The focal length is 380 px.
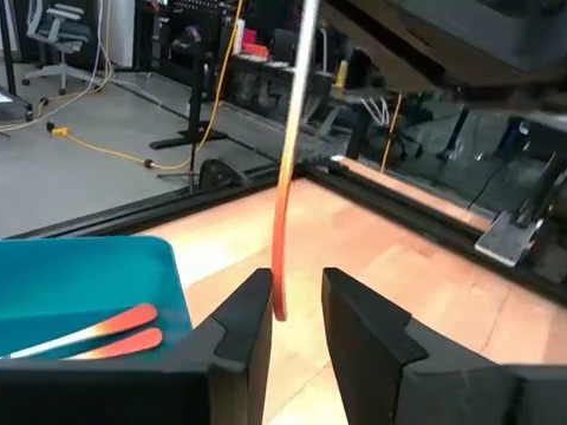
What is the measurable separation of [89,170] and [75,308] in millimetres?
2341

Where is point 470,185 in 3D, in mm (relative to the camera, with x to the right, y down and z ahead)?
(1577, -223, 3322)

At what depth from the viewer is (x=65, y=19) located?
344.3 centimetres

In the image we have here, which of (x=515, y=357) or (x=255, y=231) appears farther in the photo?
(x=255, y=231)

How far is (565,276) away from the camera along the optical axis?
0.475 m

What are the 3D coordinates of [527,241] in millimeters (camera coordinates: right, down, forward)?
(342, 41, 555)

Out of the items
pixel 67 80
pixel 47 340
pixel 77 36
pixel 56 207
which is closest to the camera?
pixel 47 340

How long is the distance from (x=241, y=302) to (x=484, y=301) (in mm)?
444

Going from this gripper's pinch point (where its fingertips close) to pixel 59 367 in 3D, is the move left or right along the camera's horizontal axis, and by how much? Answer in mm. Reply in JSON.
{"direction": "left", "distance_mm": 24}

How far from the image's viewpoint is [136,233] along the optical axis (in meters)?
0.409

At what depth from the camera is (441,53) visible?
11.8 cm

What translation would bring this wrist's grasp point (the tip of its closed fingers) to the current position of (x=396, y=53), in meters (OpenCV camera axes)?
(0.034, -0.073, 0.020)

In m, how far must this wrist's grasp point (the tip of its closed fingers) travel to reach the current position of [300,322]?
0.254

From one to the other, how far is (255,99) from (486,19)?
406.3 cm

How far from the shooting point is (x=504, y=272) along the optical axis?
1.633ft

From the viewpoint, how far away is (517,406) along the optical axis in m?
0.037

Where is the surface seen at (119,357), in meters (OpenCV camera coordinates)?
(-0.119, 0.105, 0.268)

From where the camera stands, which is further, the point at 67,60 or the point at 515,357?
the point at 67,60

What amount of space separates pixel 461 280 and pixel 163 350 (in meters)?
0.363

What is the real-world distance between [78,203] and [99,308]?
6.437 feet

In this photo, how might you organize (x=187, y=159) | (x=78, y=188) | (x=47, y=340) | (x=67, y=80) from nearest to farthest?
(x=47, y=340) → (x=78, y=188) → (x=187, y=159) → (x=67, y=80)

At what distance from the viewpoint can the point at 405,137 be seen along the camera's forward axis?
3593 mm

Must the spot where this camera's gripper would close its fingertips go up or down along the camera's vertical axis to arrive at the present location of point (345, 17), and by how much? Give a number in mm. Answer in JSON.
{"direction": "up", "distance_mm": 81}

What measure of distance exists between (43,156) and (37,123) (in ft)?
2.078

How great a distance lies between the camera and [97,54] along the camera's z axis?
158.01 inches

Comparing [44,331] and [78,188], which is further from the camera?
[78,188]

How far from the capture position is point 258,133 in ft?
11.897
